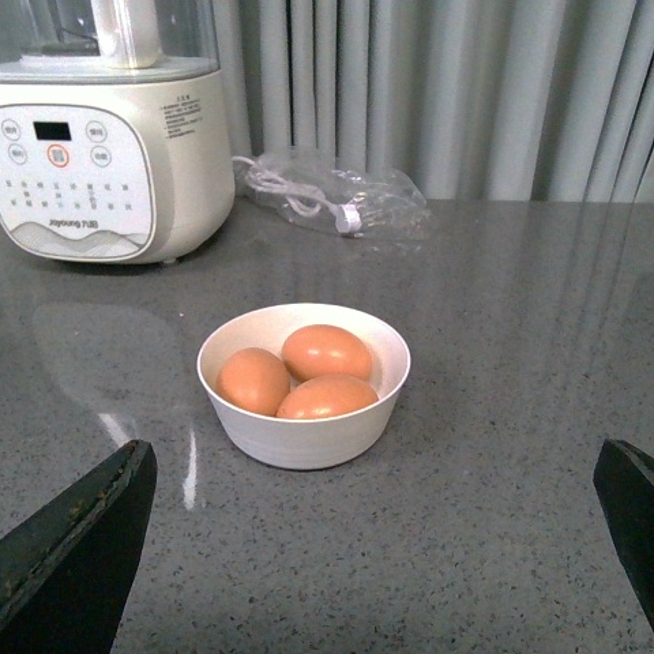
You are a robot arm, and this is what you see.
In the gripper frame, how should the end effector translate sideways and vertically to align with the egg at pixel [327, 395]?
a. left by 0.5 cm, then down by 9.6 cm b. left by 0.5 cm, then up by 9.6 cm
a
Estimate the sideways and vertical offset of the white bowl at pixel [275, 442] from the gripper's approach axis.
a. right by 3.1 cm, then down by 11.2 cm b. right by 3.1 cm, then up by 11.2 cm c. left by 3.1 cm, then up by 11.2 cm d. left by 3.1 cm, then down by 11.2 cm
d
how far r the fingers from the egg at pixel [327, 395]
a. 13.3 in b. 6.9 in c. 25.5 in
b
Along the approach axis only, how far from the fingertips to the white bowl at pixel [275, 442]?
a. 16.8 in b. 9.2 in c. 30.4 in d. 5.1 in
d
